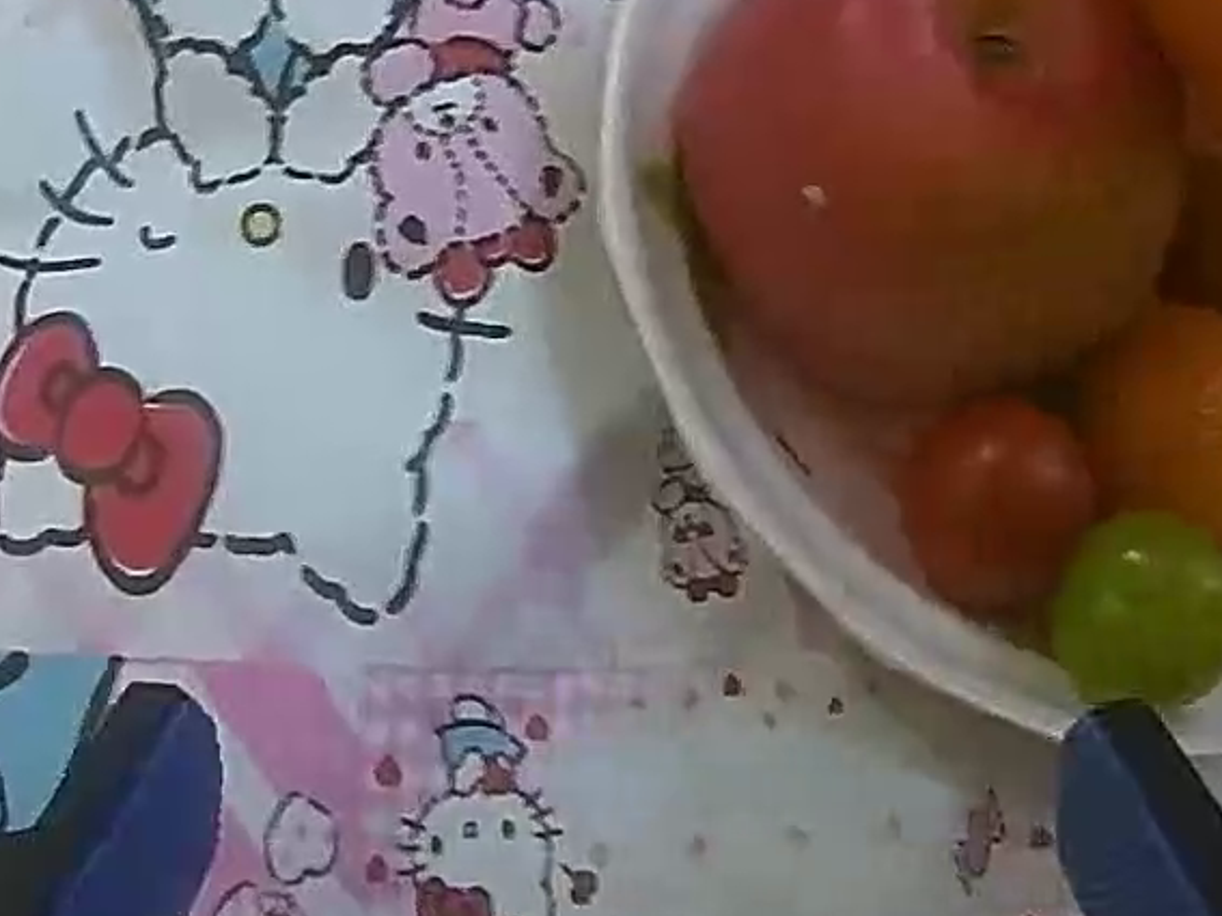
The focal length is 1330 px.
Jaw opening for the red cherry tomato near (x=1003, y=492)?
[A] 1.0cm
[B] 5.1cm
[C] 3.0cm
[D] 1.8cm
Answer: C
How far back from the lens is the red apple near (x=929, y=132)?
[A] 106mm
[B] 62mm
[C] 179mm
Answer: C
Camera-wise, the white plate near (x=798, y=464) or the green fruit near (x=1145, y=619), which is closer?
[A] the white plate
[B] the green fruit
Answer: B
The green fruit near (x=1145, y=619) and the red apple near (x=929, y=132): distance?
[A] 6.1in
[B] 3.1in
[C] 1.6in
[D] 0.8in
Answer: B
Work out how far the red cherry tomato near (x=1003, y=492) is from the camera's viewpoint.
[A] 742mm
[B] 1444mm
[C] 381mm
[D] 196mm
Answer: D
